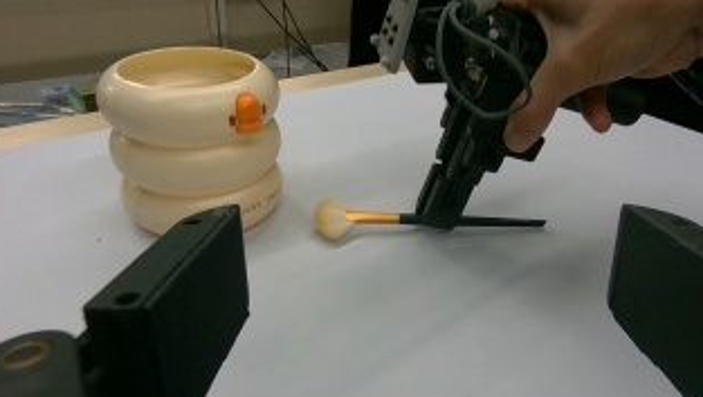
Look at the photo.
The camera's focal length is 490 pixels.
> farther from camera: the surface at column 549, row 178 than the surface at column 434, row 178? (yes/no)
yes
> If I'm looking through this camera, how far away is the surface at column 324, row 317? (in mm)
around 267 mm
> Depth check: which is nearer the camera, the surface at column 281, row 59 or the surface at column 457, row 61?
the surface at column 457, row 61
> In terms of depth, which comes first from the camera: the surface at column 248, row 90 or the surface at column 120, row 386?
the surface at column 120, row 386
